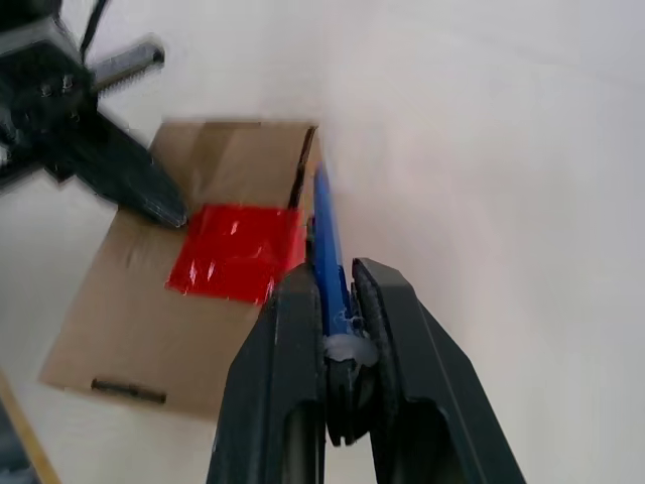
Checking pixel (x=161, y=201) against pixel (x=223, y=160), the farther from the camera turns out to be pixel (x=223, y=160).
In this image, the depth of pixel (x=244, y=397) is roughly 5.7 centimeters.
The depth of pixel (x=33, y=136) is 15.1 centimeters.
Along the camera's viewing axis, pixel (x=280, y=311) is 7.0 centimeters out.
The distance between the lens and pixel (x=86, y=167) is 15.1 centimeters.
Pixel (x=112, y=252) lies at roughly 15.9 centimeters from the camera.
